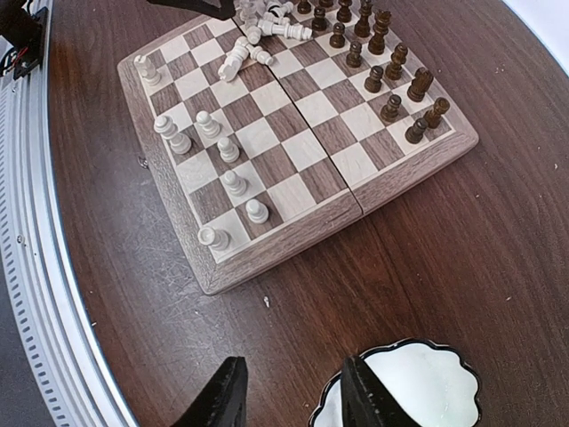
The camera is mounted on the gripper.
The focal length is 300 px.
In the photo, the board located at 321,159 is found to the right of the gripper.
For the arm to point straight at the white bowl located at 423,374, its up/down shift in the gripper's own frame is 10.3 cm down.
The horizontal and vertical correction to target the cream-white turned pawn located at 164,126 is 9.7 cm left and 6.1 cm up.
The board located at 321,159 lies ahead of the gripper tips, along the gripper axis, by 17.9 cm.
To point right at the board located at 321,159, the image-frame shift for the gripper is up.
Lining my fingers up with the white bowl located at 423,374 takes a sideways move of 10.1 cm right.
